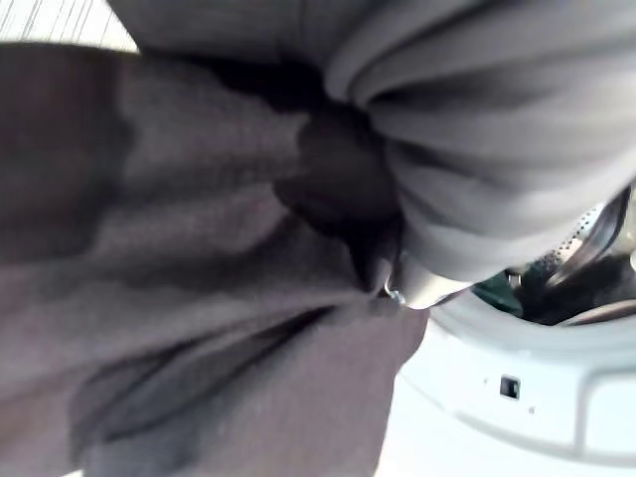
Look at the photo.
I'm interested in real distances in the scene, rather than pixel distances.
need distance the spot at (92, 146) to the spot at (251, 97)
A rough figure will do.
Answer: Roughly 4 cm.
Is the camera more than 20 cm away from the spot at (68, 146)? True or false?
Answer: False.
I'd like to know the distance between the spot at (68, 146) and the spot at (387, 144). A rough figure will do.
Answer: Roughly 8 cm.
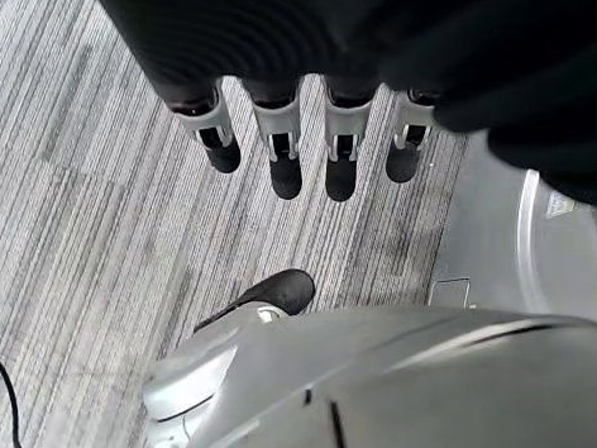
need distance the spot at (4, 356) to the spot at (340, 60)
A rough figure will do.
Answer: Roughly 64 cm.
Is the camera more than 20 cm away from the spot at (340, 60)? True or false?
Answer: False.
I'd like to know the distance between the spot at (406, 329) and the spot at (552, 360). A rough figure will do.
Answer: Roughly 5 cm.
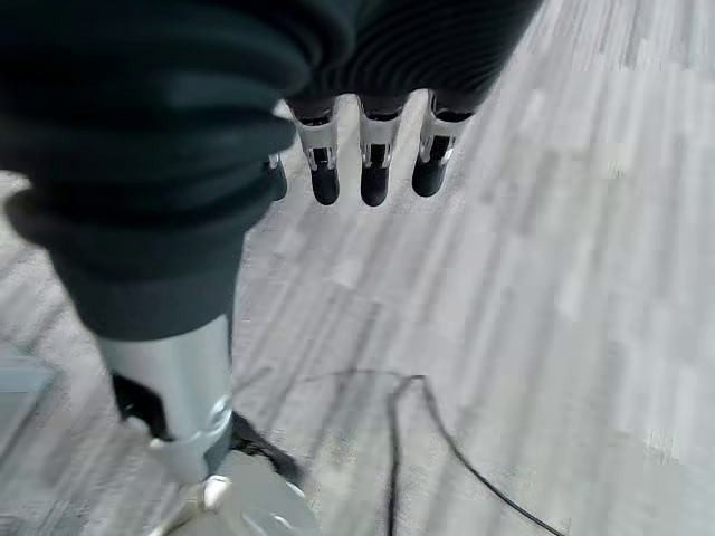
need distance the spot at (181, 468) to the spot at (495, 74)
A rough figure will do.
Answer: Roughly 11 cm.
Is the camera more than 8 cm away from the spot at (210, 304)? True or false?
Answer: False.
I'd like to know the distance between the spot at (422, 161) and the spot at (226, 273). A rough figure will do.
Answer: Roughly 13 cm.
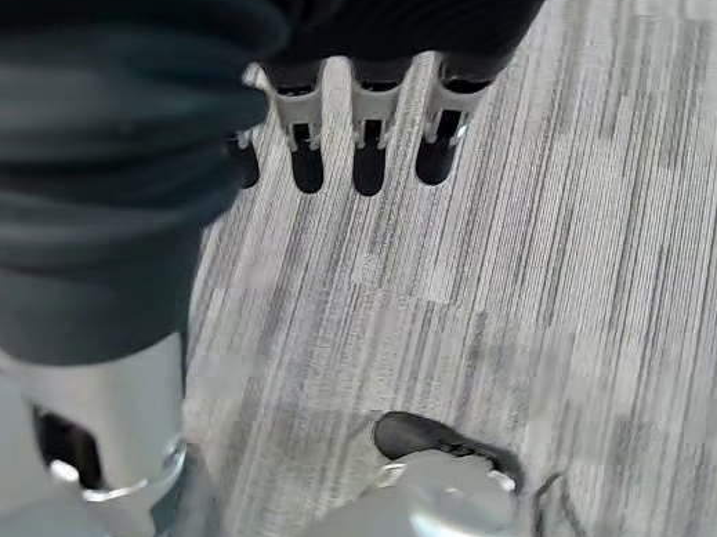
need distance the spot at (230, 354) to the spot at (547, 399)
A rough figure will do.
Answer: Roughly 42 cm.
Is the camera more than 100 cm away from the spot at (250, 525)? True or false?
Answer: False.
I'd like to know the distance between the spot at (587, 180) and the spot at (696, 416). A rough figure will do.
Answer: Roughly 32 cm.
